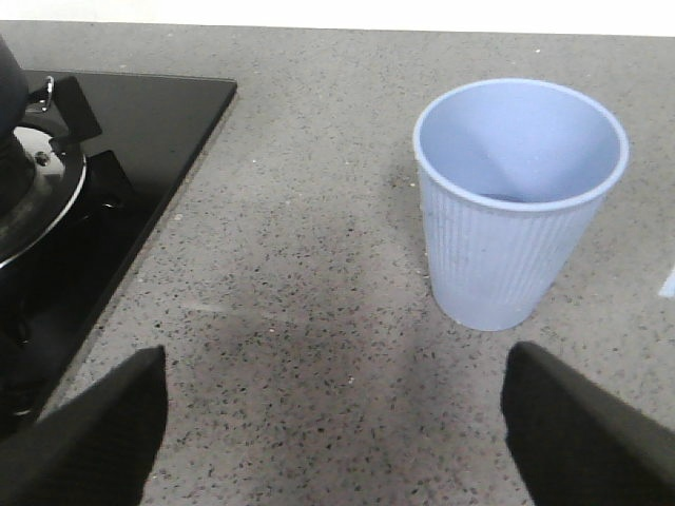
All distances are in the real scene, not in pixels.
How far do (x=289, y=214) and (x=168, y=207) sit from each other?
0.086m

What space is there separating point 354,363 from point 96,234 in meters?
0.191

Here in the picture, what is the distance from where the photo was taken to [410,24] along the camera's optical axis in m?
0.498

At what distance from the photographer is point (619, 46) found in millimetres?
436

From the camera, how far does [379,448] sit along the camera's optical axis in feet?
0.780

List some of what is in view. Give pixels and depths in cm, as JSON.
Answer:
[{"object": "light-blue ribbed cup", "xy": [517, 211], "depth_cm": 18.5}]

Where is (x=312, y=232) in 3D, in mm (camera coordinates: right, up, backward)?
(-19, 6, -331)

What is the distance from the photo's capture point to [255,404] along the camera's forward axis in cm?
25.7

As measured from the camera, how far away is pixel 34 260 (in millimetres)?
323

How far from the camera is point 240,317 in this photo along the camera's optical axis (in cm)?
29.1

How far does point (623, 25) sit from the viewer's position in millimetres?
455

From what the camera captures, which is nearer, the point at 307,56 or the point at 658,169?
the point at 658,169

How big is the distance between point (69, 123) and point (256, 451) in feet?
0.882

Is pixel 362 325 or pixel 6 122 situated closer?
pixel 362 325

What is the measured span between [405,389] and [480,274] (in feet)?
0.235

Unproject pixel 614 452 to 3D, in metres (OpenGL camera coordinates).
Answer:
(0.040, -0.031, -0.075)

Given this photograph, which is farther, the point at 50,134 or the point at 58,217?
the point at 50,134

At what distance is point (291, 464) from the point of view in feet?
0.775
